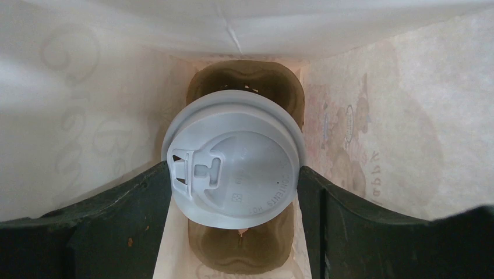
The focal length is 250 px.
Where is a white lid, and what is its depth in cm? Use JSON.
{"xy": [233, 147], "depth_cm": 13.4}
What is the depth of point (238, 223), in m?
0.151
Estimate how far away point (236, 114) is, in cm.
12.6
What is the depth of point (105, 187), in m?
0.116
